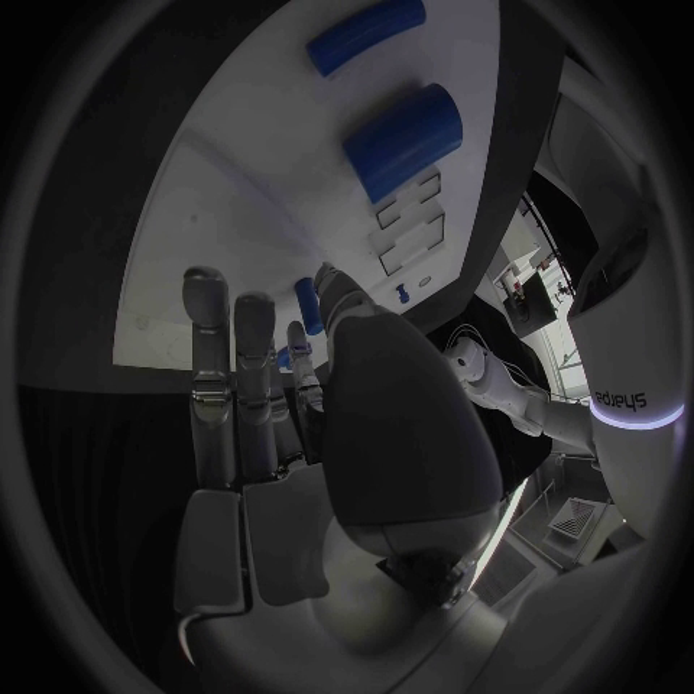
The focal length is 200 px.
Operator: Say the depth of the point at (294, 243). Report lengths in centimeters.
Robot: 12.2
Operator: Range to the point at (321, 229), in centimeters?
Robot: 13.6
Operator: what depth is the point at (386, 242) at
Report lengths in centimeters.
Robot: 15.6
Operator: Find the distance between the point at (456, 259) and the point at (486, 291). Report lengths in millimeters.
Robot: 1472
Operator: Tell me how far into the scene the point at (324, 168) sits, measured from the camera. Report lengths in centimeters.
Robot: 9.7
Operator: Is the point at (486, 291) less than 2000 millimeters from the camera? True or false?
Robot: True
